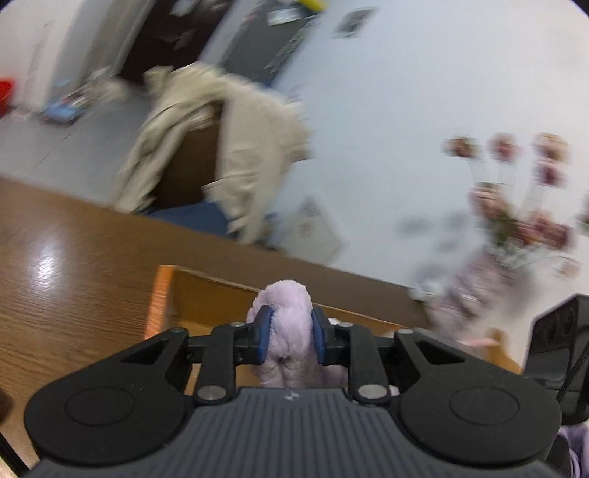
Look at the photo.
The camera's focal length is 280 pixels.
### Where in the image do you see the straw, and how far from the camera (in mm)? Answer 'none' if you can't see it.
none

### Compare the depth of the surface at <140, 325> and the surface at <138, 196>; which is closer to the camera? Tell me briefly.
The surface at <140, 325> is nearer the lens.

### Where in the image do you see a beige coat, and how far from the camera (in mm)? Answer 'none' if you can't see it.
<228, 140>, 788mm

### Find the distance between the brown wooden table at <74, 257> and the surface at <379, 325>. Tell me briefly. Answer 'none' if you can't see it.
Around 392mm.

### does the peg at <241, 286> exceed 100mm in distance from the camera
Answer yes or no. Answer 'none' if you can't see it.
none

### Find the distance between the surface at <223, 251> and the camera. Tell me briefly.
That's 397mm.

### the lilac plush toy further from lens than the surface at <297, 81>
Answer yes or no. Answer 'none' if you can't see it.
no

